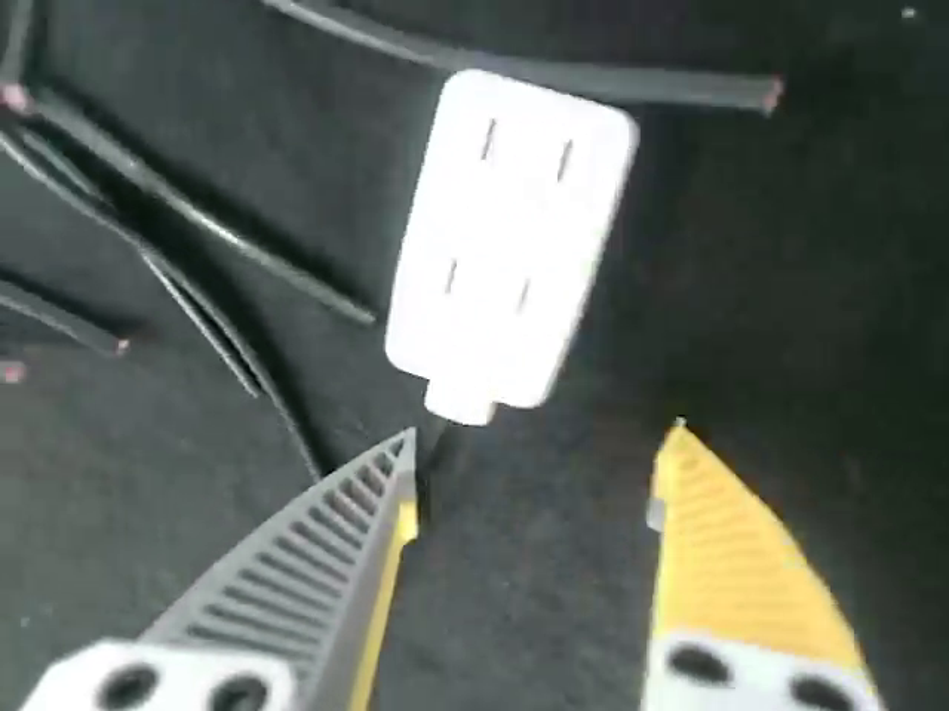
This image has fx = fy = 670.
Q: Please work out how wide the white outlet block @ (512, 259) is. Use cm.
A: 3.5 cm
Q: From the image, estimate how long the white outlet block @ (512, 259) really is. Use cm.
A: 6.1 cm
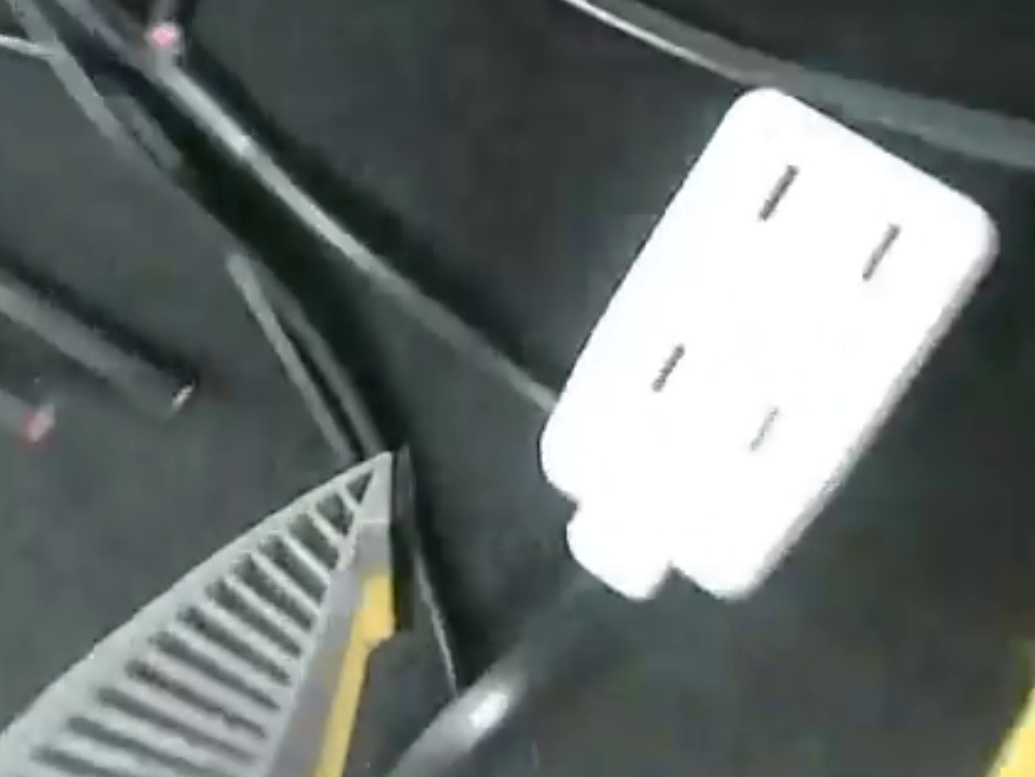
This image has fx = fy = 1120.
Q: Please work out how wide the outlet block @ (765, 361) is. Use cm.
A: 3.4 cm
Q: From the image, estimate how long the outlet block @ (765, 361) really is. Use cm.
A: 6.1 cm
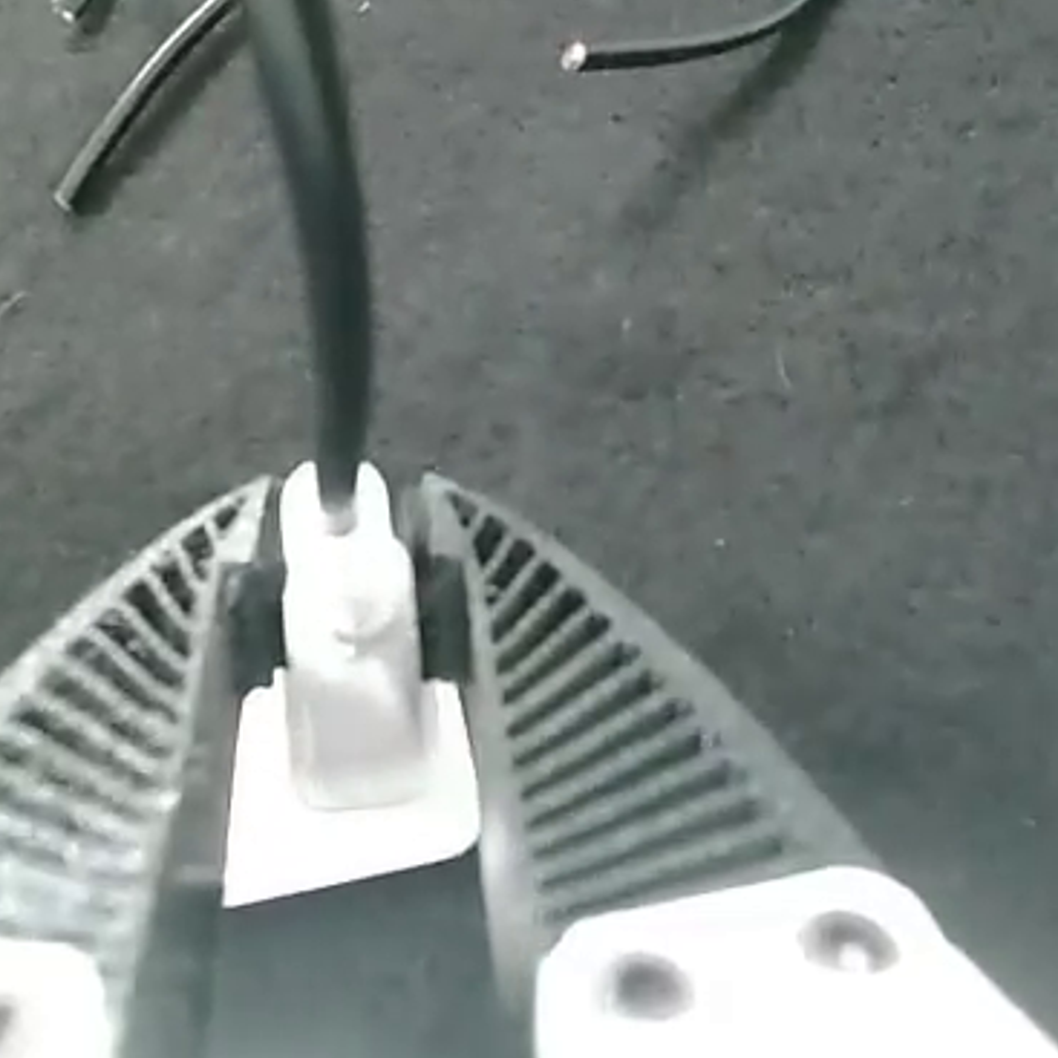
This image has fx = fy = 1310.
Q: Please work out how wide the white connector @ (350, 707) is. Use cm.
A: 1.2 cm
